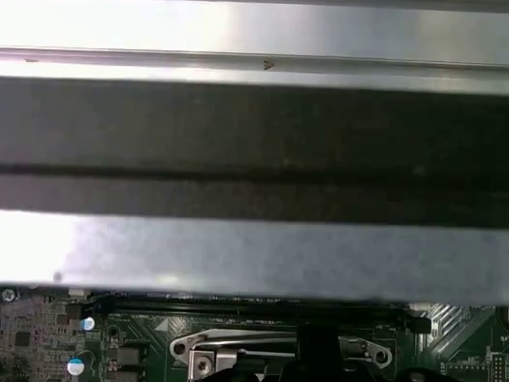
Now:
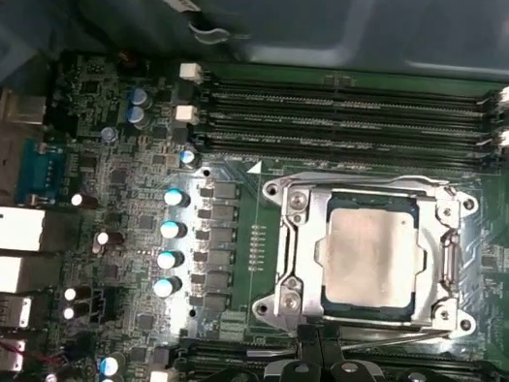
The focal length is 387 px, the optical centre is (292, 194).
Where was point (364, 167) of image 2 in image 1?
[272, 321]
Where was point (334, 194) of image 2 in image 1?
[242, 352]
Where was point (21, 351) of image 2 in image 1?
out of view
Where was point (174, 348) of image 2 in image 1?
out of view
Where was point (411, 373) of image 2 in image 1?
on the gripper
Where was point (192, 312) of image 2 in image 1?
out of view
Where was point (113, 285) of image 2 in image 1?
out of view
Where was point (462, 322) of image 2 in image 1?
out of view
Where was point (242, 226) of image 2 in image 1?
out of view
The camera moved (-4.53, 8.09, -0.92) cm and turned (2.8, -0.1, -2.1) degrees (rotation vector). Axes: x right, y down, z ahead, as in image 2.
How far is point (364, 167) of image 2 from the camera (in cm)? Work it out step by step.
Match in image 1: (272, 321)
Lens distortion: small
Corrected for the turn = (272, 321) rotated by (-2.8, 0.1, 2.1) degrees = (267, 341)
Disparity in y = 341 - 167 = 174 px
Pixels from centre = 341 - 194 = 147 px
Depth = (focal length × move down - pixels from centre × move ahead) / disparity = (387 × 8.09 - 147 × (-0.92)) / 174 = (3130.83 - (-135.24)) / 174 = 3266.07 / 174 = 18.8 cm
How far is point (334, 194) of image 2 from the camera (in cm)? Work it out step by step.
Match in image 1: (242, 352)
Lens distortion: small
Corrected for the turn = (242, 352) rotated by (-2.8, 0.1, 2.1) degrees = (235, 372)
Disparity in y = 372 - 194 = 178 px
Pixels from centre = 372 - 194 = 178 px
Depth = (focal length × move down - pixels from centre × move ahead) / disparity = (387 × 8.09 - 178 × (-0.92)) / 178 = (3130.83 - (-163.76)) / 178 = 3294.59 / 178 = 18.5 cm
